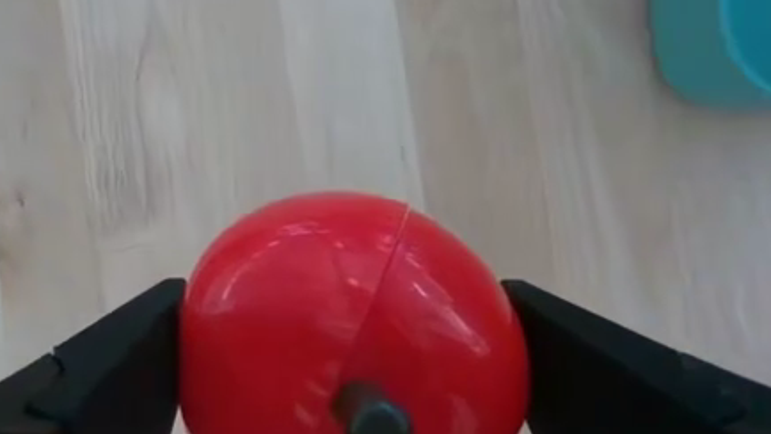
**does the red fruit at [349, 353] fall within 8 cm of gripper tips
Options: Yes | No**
Yes

